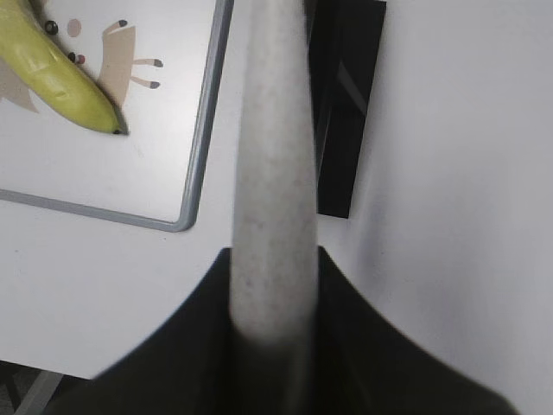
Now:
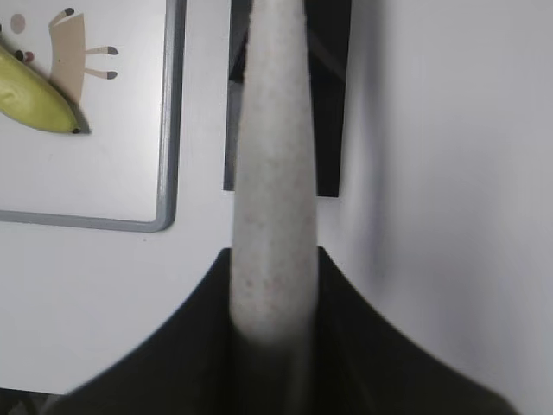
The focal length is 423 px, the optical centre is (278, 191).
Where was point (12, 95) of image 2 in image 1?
[64, 94]
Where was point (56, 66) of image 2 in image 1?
[104, 70]
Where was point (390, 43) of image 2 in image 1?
[411, 83]
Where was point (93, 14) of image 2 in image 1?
[145, 28]
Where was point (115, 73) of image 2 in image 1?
[158, 84]
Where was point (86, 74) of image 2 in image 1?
[131, 81]
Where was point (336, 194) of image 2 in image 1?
[346, 216]
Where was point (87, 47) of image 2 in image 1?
[135, 57]
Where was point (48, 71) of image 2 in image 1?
[97, 74]
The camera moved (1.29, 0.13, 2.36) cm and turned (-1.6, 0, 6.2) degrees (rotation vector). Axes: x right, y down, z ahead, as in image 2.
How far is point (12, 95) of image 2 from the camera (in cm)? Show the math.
In image 1: (64, 94)
Lens distortion: small
Corrected for the turn = (64, 94) rotated by (1.6, 0, -6.2) degrees = (53, 105)
Disparity in x = 53 − 12 = 41 px
Pixels from centre = 53 − 278 = -225 px
Depth = (focal length × move right − pixels from centre × move ahead) / disparity = (423 × 1.29 − (-225) × 2.36) / 41 = (545.67 − (-531)) / 41 = 1076.67 / 41 = 26.3 cm
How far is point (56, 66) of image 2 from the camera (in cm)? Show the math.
In image 1: (104, 70)
Lens distortion: small
Corrected for the turn = (104, 70) rotated by (1.6, 0, -6.2) degrees = (90, 77)
Disparity in x = 90 − 56 = 34 px
Pixels from centre = 90 − 278 = -188 px
Depth = (focal length × move right − pixels from centre × move ahead) / disparity = (423 × 1.29 − (-188) × 2.36) / 34 = (545.67 − (-443.68)) / 34 = 989.35 / 34 = 29.1 cm
